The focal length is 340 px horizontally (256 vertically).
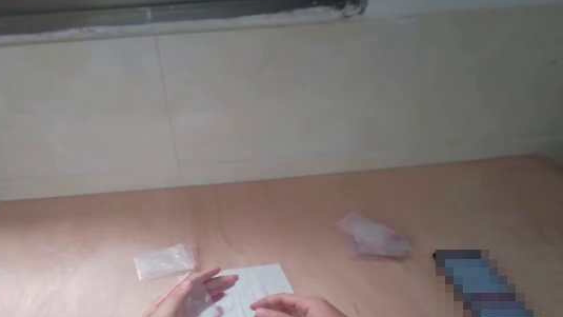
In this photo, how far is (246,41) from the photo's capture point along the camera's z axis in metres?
0.592

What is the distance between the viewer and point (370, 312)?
0.477 m

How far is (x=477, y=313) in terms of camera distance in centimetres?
48.4

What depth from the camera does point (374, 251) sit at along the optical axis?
582 mm

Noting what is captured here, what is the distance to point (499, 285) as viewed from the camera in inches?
21.11

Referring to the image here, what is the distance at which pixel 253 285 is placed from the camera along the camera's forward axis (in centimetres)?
50.0

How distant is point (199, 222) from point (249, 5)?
44.1 centimetres

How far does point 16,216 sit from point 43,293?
0.872 ft

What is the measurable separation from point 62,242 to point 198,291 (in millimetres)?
358

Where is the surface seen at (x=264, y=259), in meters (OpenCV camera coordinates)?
(-0.024, 0.223, 0.555)

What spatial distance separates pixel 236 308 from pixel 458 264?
0.367 meters

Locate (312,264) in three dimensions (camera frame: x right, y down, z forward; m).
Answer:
(0.055, 0.228, 0.554)

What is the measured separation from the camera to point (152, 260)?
0.514m

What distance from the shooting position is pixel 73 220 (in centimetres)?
60.7

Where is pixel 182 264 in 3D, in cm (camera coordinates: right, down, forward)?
(-15.7, 22.3, 51.3)

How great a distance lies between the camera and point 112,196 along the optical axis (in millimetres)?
700
